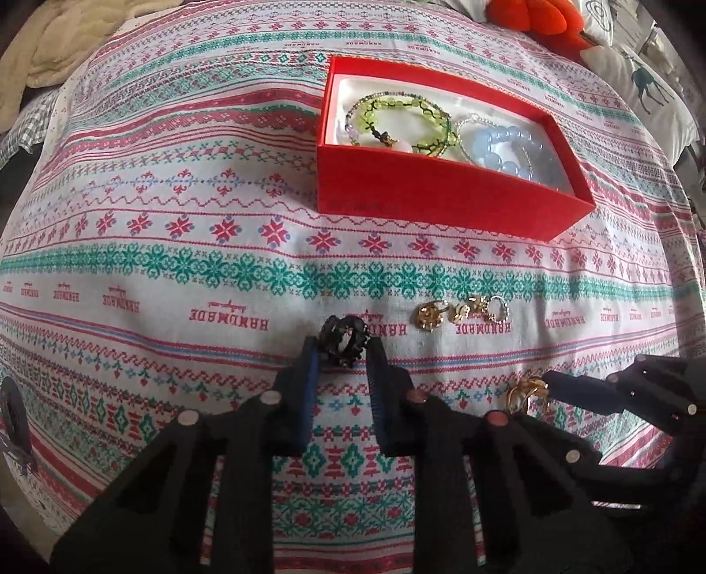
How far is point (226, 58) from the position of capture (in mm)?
183

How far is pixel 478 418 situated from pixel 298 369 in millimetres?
65

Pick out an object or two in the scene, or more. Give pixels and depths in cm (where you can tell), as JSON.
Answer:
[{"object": "black ornate ring", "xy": [344, 337]}, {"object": "cream blanket", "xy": [66, 39]}, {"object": "blue bead bracelet", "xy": [503, 146]}, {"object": "red box", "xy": [441, 203], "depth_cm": 13.8}, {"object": "cloth", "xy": [176, 274], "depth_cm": 12.3}, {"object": "deer-print pillow", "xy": [649, 84]}]

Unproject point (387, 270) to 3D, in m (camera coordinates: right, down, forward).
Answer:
(0.024, -0.004, 0.142)

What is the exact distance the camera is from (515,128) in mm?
142

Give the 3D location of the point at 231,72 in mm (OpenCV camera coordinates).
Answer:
(-97, -181, 175)

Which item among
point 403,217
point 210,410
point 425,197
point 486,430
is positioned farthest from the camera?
point 403,217

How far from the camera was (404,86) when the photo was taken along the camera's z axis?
0.144m

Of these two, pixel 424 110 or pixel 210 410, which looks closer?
pixel 210 410

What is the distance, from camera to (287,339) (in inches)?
5.00

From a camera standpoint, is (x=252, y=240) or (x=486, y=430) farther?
(x=252, y=240)

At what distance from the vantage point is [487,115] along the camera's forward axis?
0.149m

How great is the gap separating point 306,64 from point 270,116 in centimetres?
7.8

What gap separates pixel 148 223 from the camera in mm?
126

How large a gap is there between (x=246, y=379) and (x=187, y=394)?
34mm

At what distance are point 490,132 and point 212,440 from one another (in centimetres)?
21.2

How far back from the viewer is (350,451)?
0.356 ft

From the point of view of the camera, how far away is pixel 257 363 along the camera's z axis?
11.9 cm
